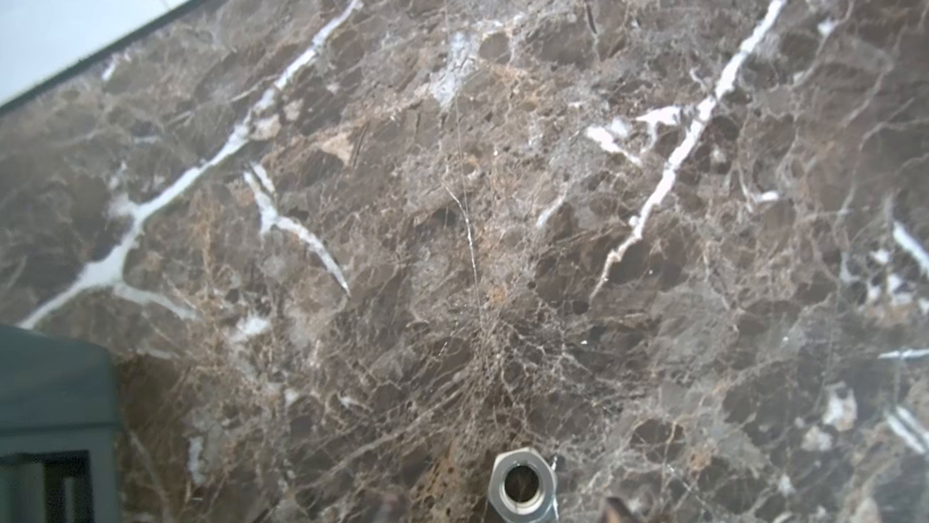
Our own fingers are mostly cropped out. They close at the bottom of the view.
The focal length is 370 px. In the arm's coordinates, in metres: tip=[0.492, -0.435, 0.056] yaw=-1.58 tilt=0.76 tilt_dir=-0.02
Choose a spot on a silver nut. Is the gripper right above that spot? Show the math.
Silver nut: at (525, 509)
Where the gripper would land: (497, 493)
Error right in the picture ~ 0.010 m
Error up in the picture ~ -0.005 m
Picture right, in the arm's axes = (cos(yaw), sin(yaw)) = (cos(-1.58), sin(-1.58)) = (-0.009, -1.000)
Picture up, in the arm's axes = (-sin(yaw), cos(yaw)) = (1.000, -0.009)
Move = error right * picture right + error up * picture up = 0.010 * (-0.009, -1.000) + (-0.005) * (1.000, -0.009) = (-0.005, -0.010) m
New position = tip + move = (0.492, -0.435) + (-0.005, -0.010) = (0.487, -0.445) m
Distance to move = sqrt((-0.005)**2 + (-0.010)**2) = 0.011 m
Lined up (within 0.02 m)? 0.011 < 0.02, so yes
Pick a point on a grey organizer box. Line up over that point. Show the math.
Grey organizer box: at (69, 428)
Where the gripper would land: (497, 493)
Error right in the picture ~ -0.133 m
Error up in the picture ~ 0.022 m
Picture right, in the arm's axes = (cos(yaw), sin(yaw)) = (cos(-1.58), sin(-1.58)) = (-0.009, -1.000)
Picture up, in the arm's axes = (-sin(yaw), cos(yaw)) = (1.000, -0.009)
Move = error right * picture right + error up * picture up = -0.133 * (-0.009, -1.000) + 0.022 * (1.000, -0.009) = (0.023, 0.133) m
New position = tip + move = (0.492, -0.435) + (0.023, 0.133) = (0.515, -0.302) m
Distance to move = sqrt(0.023**2 + 0.133**2) = 0.135 m
Lined up to begin with (within 0.02 m)? 0.135 >= 0.02, so no
